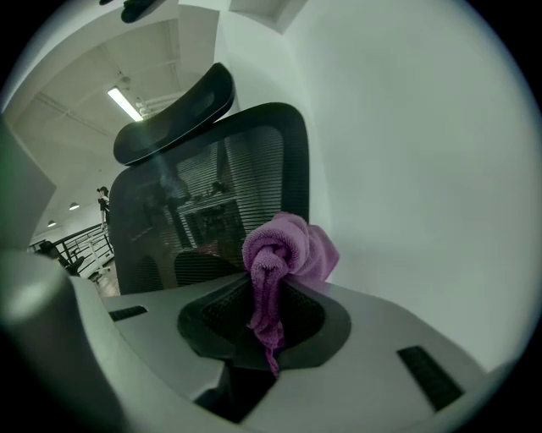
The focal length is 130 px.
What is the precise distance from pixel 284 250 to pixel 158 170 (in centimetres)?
30.7

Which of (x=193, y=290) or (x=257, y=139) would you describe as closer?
(x=193, y=290)

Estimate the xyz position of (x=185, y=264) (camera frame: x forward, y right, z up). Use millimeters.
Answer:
(173, -133, -84)

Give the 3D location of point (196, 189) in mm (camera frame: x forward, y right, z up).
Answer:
(201, -125, 39)

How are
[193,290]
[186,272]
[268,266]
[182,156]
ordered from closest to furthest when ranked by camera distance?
[193,290] < [268,266] < [186,272] < [182,156]

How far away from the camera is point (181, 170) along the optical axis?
0.698 feet

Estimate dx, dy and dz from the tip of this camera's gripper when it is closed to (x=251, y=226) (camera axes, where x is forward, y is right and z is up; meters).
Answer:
(0.075, -0.017, 0.032)

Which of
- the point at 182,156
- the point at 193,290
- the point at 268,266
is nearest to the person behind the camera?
the point at 193,290

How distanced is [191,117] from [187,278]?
304 mm

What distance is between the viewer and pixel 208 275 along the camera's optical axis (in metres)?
0.166

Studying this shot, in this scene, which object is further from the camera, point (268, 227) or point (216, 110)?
point (216, 110)

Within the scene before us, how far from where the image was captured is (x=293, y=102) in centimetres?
25.5

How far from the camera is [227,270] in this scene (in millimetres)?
167

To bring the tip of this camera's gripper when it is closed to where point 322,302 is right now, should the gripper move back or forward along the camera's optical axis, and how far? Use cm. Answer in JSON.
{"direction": "back", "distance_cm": 5.0}

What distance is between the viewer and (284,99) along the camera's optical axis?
9.67 inches

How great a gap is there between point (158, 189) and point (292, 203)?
0.264 meters

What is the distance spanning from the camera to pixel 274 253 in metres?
0.096

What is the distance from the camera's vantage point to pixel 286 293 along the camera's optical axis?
84 mm

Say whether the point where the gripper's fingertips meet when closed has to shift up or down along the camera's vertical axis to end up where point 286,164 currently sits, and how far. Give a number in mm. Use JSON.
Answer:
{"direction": "up", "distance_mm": 121}

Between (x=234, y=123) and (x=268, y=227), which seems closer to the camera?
(x=268, y=227)

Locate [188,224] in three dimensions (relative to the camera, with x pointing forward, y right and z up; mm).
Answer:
(190, -132, -21)

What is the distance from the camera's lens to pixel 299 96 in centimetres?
25.9

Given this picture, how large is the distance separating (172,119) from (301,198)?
344 mm

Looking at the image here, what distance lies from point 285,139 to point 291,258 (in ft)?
0.552

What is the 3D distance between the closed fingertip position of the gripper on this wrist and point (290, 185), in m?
0.117

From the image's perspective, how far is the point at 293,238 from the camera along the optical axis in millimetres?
97
